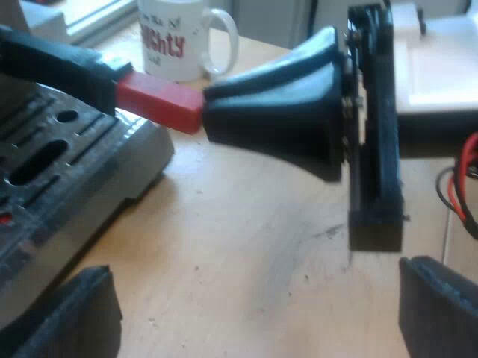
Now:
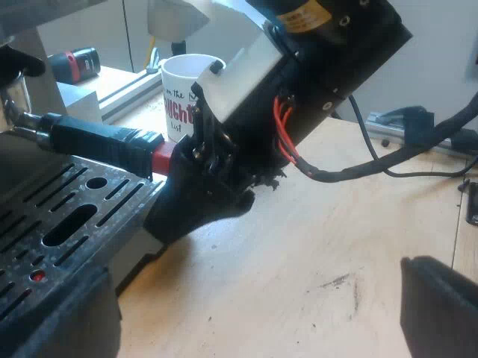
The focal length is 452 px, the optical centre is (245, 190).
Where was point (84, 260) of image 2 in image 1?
[57, 203]
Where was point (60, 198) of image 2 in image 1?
[26, 132]
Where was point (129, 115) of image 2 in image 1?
[101, 44]
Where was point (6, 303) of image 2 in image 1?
out of view
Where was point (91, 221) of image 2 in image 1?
[63, 159]
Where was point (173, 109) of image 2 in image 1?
[151, 37]
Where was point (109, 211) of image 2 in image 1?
[83, 148]
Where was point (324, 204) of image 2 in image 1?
hidden
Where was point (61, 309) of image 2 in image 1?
on the gripper
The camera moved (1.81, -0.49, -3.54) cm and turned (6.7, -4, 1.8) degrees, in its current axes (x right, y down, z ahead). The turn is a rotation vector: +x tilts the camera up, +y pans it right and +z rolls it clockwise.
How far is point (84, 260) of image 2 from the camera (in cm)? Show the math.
Match in image 1: (57, 203)
Lens distortion: small
With the camera's turn undone = (57, 203) rotated by (-6.7, 4, -1.8) degrees = (93, 261)
Parallax in x = 93 - 84 = 9 px, too small to triangulate
Depth ≈ 34.7 cm
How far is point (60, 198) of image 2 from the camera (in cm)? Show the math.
Match in image 1: (26, 132)
Lens distortion: small
With the camera's turn undone = (26, 132) rotated by (-6.7, 4, -1.8) degrees = (64, 192)
Parallax in y = 192 - 198 = -6 px, too small to triangulate
Depth ≈ 40.7 cm
